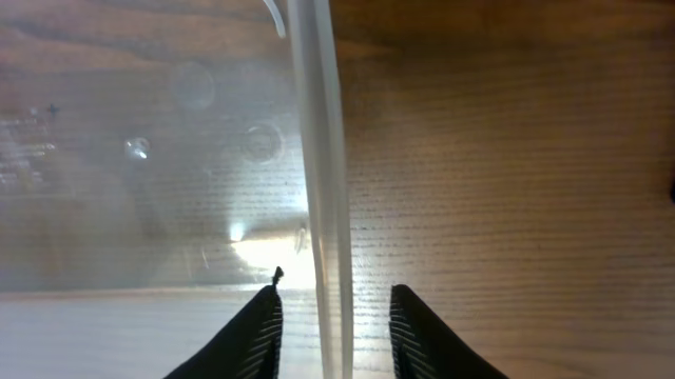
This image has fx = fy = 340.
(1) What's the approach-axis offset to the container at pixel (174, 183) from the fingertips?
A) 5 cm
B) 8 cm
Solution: B
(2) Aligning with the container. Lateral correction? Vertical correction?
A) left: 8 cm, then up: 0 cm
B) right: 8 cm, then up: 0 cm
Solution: A
